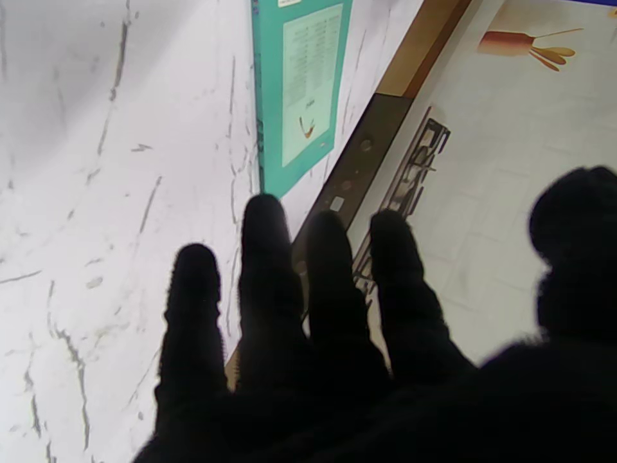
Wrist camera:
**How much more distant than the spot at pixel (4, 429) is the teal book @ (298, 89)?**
7.1 inches.

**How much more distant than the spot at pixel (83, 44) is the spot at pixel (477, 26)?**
28.0 inches.

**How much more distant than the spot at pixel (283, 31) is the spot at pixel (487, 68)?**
19.9 inches.

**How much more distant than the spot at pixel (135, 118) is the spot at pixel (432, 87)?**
23.8 inches.

